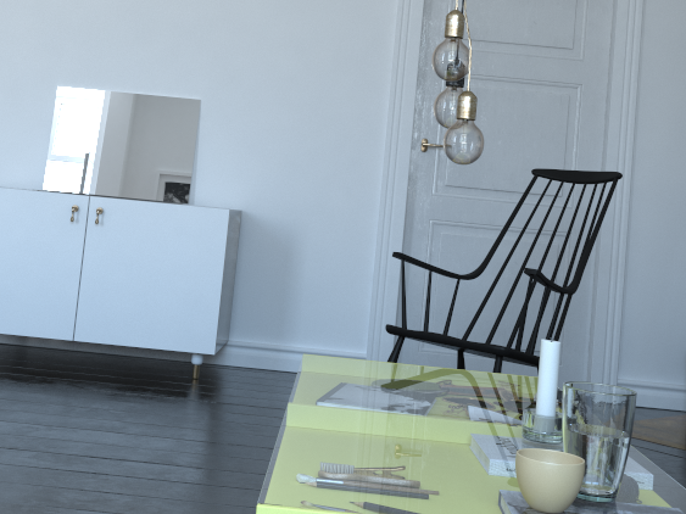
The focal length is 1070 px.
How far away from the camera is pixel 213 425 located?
147 inches

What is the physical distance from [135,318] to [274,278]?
2.61ft

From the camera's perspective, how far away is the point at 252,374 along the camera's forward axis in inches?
195

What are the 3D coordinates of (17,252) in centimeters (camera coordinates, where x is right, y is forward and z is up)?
(-138, 457, 2)

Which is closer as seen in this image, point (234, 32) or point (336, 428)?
point (234, 32)

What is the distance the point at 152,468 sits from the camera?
3081 mm

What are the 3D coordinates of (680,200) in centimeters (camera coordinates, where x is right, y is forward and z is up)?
(160, 512, 27)

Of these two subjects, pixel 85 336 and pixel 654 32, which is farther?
pixel 654 32

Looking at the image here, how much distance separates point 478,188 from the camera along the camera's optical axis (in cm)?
517

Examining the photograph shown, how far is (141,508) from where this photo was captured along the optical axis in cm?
268

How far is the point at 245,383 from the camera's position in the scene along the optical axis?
4.70 meters

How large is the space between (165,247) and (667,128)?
243 centimetres

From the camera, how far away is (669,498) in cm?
852

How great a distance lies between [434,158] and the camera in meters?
5.16

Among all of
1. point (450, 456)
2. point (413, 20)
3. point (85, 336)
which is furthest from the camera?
point (450, 456)

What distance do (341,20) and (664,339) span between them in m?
2.14

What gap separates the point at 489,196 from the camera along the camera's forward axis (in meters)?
5.18

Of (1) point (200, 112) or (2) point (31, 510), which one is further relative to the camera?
(1) point (200, 112)

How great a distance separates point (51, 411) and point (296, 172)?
1.84 meters

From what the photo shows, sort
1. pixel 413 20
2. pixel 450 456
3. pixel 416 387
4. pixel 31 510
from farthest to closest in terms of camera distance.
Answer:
pixel 450 456 > pixel 416 387 > pixel 413 20 > pixel 31 510

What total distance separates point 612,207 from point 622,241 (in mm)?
165

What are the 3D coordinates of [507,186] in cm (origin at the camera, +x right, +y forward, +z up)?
(79, 517, 34)

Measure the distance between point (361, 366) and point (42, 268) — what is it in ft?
7.63
